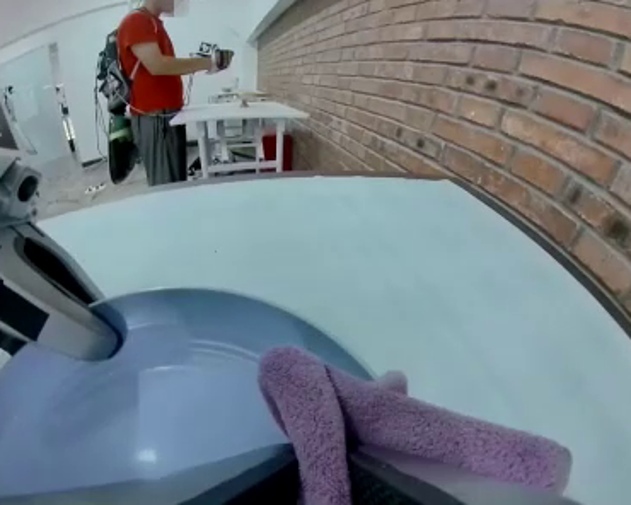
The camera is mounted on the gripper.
the depth at point <544, 200>? Reply in plain English.
The camera sees point <544, 200> at a depth of 36.1 centimeters.
Depth of point <178, 311> from the viewer? Reply in plain English.
Point <178, 311> sits 14.7 centimeters from the camera.
Is point <99, 417> out past 8 centimeters from the camera? Answer yes or no.
Yes
Figure out whether point <353, 91> or point <295, 140> is nearer the camera. Reply in plain English.
In the depth comparison of point <295, 140> and point <353, 91>, the closer one is point <353, 91>.
Give the depth of point <387, 432> relative to the camera. Reply in plain English.
The depth of point <387, 432> is 8.5 centimeters.
